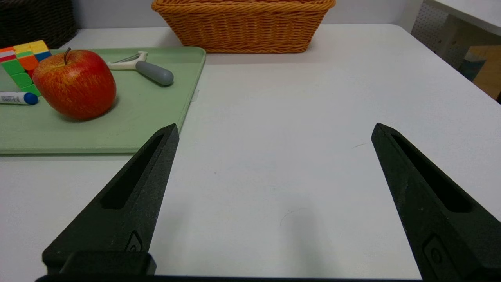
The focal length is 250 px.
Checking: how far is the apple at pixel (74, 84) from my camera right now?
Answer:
270 millimetres.
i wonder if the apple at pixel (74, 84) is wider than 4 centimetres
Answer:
Yes.
